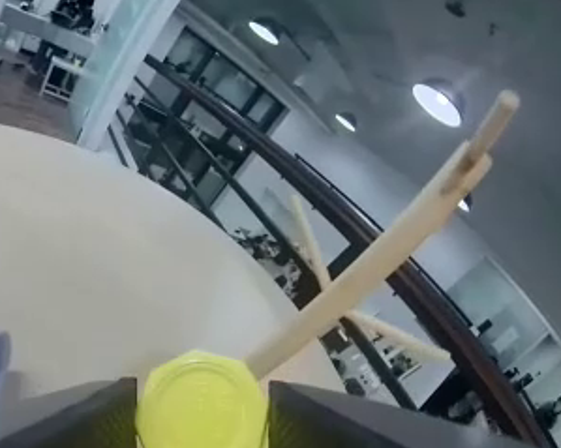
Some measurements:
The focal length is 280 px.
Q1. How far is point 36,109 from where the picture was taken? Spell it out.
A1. Two hundred centimetres.

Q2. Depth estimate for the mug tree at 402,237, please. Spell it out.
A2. Sixteen centimetres.

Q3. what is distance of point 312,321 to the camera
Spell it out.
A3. Eighteen centimetres.

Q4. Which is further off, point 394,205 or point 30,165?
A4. Point 394,205.

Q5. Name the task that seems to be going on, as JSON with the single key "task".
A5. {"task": "bringing a yellow-green object near a branched stand, possibly to hang it there"}

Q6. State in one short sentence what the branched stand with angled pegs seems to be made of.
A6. It seems to be made of pale wood.

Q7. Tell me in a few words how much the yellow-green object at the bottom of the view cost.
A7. Can't tell from the photo.

